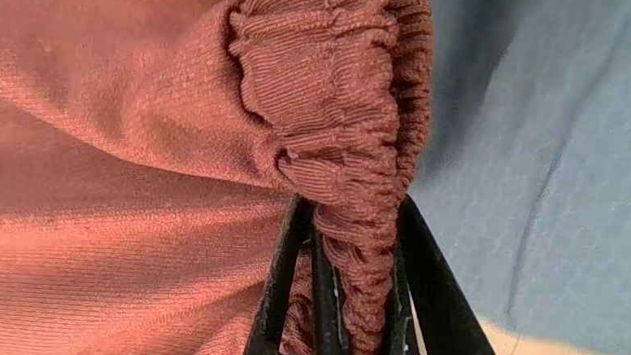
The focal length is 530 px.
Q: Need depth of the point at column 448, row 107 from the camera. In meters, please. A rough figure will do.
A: 0.16 m
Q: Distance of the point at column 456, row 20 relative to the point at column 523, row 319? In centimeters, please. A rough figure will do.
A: 11 cm
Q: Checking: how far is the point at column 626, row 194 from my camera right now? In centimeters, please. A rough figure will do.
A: 16 cm
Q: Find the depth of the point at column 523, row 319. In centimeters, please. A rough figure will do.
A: 19 cm
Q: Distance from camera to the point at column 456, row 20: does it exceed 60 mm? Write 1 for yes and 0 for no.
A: 1
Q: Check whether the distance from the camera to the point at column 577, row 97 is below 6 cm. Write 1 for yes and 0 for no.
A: 0
